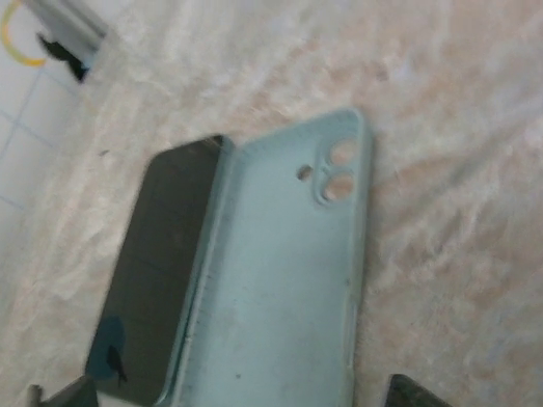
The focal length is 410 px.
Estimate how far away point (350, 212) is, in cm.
16.3
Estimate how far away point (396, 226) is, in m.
0.15
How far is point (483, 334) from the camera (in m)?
0.12
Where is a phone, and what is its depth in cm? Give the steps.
Pixel: (153, 280)
Edge pixels: (124, 400), (189, 143)
Size in the image = sqrt((189 - 124)^2 + (400 - 143)^2) = 265 px
Actual size ≈ 14.3 cm
Distance from the camera = focal length * actual size / size in the image = 410 * 14.3 / 265 = 22.1 cm
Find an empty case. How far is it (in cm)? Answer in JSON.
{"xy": [277, 311], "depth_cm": 16.6}
